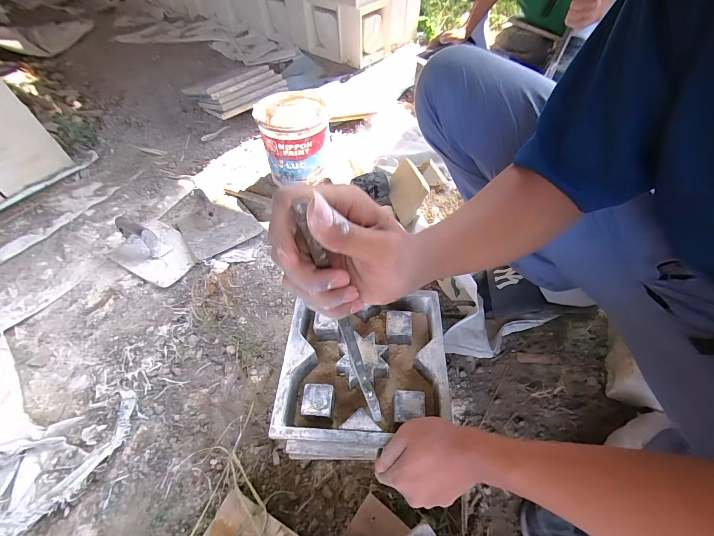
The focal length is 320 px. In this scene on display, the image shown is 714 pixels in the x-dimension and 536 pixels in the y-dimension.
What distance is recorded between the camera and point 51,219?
0.876 m

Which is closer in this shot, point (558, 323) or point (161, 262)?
point (558, 323)

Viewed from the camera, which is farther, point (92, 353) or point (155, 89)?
point (155, 89)

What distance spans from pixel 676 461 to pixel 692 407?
0.125m

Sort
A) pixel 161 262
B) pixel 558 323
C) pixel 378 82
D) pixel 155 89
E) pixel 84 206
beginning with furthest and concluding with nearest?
1. pixel 378 82
2. pixel 155 89
3. pixel 84 206
4. pixel 161 262
5. pixel 558 323

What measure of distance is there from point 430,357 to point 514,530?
261 millimetres

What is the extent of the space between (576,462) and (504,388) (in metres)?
0.309

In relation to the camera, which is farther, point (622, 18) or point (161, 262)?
point (161, 262)

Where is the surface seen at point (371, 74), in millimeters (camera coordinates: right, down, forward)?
(62, -839, 1387)

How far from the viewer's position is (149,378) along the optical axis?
1.894 ft

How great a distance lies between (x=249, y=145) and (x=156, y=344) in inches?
26.98

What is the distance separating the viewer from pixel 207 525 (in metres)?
0.452

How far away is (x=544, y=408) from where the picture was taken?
527mm

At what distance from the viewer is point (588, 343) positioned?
577mm

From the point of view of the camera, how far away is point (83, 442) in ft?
1.674

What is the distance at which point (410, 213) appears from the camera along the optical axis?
73.8cm

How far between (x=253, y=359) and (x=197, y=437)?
145mm

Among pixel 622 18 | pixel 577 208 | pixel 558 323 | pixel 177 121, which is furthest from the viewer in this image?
pixel 177 121

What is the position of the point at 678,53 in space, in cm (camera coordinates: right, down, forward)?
(19.6, -13.0, 19.4)

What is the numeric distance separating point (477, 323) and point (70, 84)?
175.5 centimetres

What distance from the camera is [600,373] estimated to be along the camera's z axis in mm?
539

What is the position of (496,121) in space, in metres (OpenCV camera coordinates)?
(0.192, -0.200, 0.439)

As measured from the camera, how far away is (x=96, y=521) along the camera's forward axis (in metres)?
0.456
